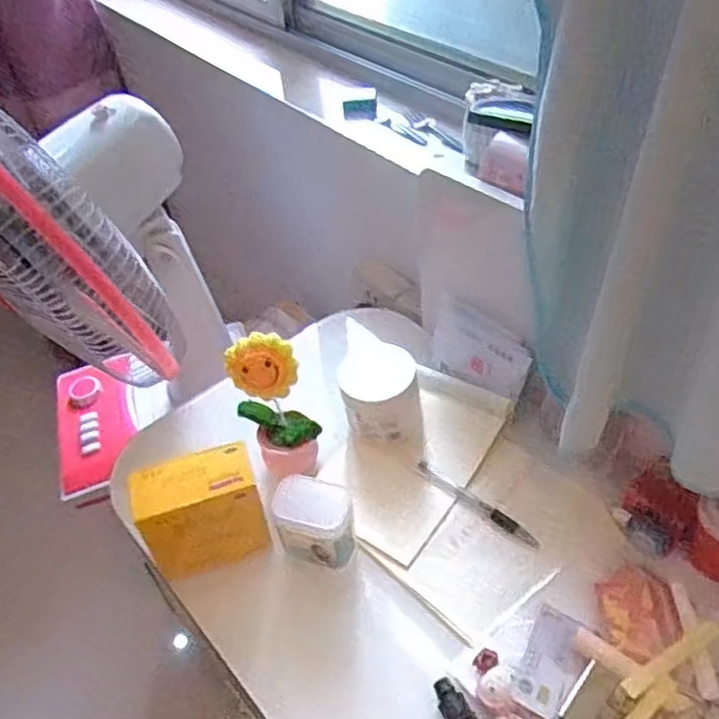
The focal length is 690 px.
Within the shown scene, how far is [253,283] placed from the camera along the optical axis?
1.24 m

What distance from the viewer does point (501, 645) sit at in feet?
1.81

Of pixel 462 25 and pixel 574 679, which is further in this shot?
pixel 462 25

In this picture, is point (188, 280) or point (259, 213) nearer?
point (188, 280)

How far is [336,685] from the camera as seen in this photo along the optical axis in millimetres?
557

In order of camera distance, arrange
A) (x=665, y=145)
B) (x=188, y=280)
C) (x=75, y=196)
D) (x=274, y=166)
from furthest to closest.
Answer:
1. (x=274, y=166)
2. (x=188, y=280)
3. (x=75, y=196)
4. (x=665, y=145)

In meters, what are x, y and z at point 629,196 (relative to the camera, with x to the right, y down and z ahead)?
(0.172, -0.104, 0.441)

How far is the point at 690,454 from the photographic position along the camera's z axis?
533 millimetres

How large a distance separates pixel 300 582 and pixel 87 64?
1.24 meters

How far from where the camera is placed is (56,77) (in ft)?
4.48

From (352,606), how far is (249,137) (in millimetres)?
799

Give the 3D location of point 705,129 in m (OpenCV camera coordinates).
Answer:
(0.200, -0.134, 0.401)

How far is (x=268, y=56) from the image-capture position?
1147 millimetres

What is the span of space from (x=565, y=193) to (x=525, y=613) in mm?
334

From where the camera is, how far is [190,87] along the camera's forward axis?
1072 mm

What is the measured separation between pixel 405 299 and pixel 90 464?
0.47 m

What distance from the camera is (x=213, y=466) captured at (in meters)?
0.58

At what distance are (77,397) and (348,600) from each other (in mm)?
542

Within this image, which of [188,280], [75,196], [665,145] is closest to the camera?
[665,145]

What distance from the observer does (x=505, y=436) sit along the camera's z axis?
687 mm

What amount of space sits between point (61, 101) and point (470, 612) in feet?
4.27

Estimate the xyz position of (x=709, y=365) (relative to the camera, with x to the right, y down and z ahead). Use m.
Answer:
(0.247, 0.004, 0.489)

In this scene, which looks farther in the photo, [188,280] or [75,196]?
[188,280]
